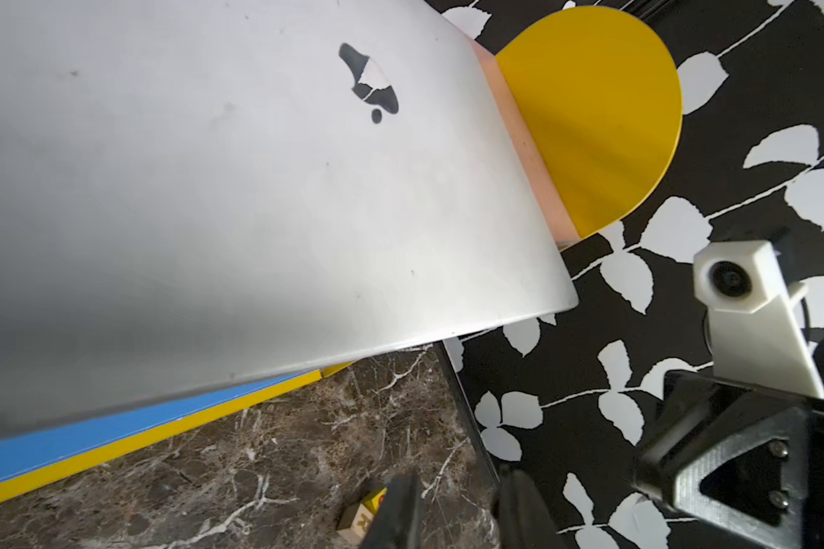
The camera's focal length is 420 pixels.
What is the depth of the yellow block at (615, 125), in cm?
36.4
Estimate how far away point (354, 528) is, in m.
0.506
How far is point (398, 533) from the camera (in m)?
0.073
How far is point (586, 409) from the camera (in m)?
0.770
